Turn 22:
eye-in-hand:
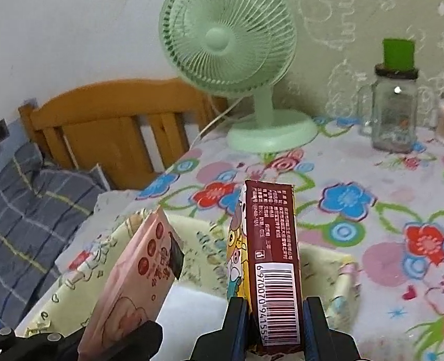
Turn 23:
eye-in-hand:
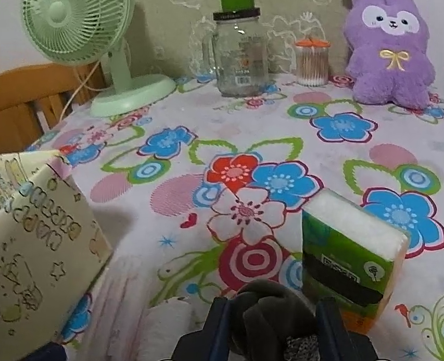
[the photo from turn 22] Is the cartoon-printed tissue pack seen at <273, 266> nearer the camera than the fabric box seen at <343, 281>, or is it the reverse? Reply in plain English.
That's the cartoon-printed tissue pack.

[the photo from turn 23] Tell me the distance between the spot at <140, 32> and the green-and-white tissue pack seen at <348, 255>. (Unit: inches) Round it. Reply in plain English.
roughly 26 inches

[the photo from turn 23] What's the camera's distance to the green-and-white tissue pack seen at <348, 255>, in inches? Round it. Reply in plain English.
Close to 5 inches.

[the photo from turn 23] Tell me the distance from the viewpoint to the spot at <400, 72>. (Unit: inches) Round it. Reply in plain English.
15 inches or so.

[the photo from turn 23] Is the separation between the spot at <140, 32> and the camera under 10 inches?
No

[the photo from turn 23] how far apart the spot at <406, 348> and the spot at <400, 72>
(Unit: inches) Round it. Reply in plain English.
Looks like 15 inches.

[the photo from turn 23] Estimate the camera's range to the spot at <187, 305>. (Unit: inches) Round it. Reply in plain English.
Roughly 7 inches from the viewpoint.

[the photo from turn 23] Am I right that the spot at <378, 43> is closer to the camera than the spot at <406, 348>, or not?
No

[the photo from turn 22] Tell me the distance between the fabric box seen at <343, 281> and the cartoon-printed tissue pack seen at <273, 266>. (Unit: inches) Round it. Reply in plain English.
Close to 3 inches.

